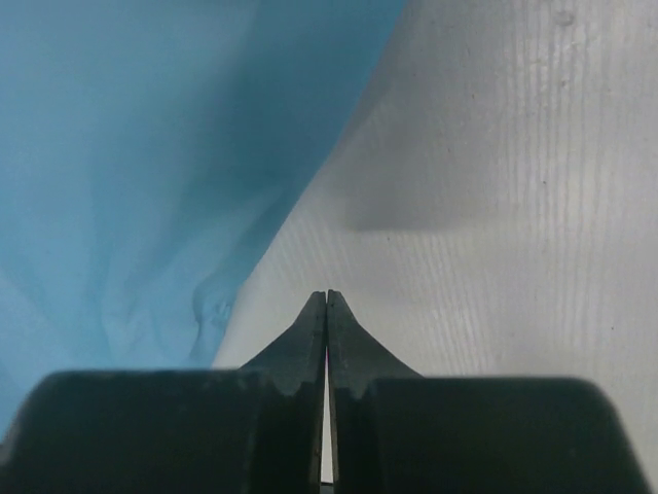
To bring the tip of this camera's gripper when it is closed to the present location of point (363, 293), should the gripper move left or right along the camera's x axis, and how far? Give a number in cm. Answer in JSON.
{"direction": "right", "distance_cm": 2.1}

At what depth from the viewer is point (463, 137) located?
0.500 feet

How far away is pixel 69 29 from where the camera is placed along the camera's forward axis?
0.15 meters

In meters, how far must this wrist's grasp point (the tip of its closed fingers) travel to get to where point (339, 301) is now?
0.02

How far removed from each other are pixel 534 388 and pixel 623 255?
16.8 centimetres

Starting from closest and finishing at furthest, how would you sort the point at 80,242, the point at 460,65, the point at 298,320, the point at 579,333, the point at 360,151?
the point at 298,320
the point at 460,65
the point at 360,151
the point at 579,333
the point at 80,242

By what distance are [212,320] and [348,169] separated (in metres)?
0.12

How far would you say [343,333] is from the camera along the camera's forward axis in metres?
0.10

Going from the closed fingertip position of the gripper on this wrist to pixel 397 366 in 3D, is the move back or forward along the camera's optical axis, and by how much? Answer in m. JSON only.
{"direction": "back", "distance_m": 0.068}

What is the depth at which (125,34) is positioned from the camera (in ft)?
0.48

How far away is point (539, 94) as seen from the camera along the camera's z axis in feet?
0.46

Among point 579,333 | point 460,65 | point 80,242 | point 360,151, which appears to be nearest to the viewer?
point 460,65

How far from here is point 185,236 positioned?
7.69 inches

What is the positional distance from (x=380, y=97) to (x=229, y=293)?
12.9cm

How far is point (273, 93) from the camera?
0.493 ft

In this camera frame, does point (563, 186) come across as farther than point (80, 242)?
No

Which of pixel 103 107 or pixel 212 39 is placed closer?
pixel 212 39

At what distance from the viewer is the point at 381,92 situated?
0.15m

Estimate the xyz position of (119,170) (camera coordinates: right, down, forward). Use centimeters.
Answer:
(-9.1, -3.6, 18.0)

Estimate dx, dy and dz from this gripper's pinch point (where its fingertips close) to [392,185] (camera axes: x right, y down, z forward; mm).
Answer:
(30, -45, 19)

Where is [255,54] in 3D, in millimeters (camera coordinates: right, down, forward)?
(-24, -70, 143)

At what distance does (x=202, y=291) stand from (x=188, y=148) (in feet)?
0.27

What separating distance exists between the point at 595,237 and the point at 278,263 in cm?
14.2

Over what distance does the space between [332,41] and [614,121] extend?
10.2 cm

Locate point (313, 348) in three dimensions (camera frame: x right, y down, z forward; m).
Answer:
(-0.002, 0.022, 0.093)

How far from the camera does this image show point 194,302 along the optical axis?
0.22m
